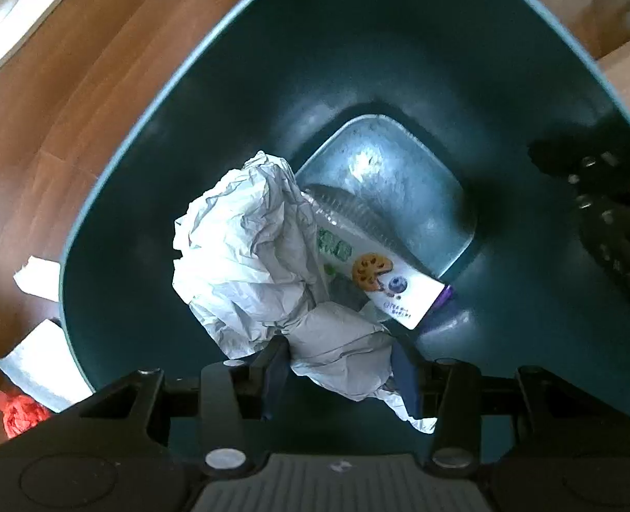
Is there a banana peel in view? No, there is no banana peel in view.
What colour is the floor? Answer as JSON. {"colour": "brown"}
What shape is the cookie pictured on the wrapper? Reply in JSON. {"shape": "round"}
From where this photo was taken, how far away is the crumpled paper located at (251,259)? Give it in m. 0.136 m
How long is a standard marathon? About 42.2 kilometres
